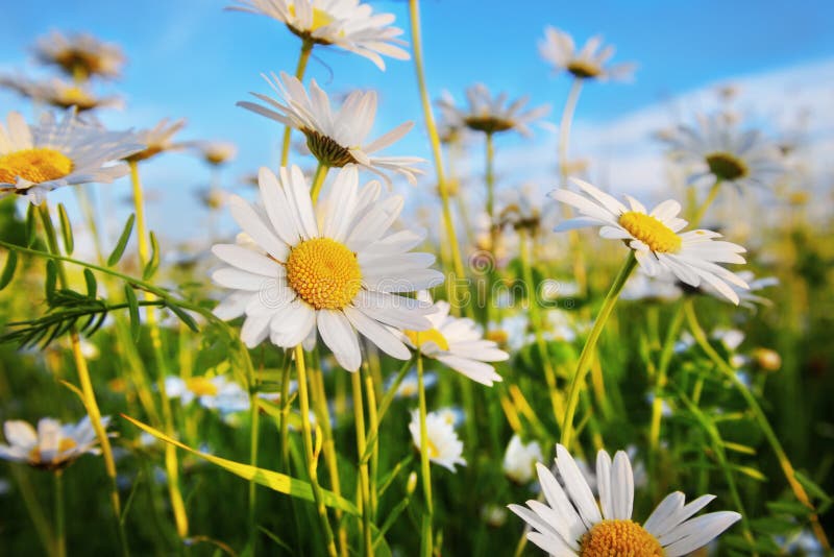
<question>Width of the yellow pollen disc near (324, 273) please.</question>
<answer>1.5 cm</answer>
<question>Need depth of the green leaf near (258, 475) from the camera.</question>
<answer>15.2 cm</answer>
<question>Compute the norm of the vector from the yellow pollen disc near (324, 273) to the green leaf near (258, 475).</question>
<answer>4.0 cm</answer>
